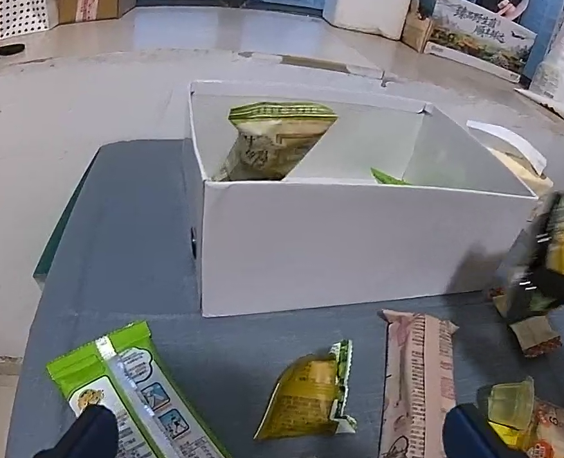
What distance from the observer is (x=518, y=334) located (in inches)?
12.21

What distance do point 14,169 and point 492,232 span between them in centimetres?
60.7

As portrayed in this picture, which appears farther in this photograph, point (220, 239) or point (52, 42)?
point (52, 42)

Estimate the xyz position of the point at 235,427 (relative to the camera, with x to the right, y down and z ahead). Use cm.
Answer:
(-2.9, 12.3, 22.3)

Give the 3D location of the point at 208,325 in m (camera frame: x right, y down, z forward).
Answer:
(-0.055, 0.071, 0.284)

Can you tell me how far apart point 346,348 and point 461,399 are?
0.11m

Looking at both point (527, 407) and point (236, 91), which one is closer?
point (527, 407)

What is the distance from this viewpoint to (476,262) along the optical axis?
330 mm

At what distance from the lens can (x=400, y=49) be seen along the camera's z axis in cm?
71.3

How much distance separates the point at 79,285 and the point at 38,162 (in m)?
0.30

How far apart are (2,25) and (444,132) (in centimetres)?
77.3

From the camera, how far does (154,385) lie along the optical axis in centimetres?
22.1

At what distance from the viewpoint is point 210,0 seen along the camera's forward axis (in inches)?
34.10

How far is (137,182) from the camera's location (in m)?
0.42

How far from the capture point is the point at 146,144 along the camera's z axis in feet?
1.63

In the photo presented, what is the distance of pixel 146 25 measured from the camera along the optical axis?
0.59m

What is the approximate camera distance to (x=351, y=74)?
0.49 meters

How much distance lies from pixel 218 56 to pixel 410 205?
0.33 metres

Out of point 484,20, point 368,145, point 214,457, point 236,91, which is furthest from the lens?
point 484,20

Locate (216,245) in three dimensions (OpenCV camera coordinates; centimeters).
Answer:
(-4.1, 1.0, 24.6)

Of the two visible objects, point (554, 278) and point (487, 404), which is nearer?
point (554, 278)

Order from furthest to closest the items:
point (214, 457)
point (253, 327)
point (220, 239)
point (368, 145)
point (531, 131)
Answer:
point (531, 131)
point (368, 145)
point (253, 327)
point (220, 239)
point (214, 457)

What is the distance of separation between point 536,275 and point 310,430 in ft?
0.63
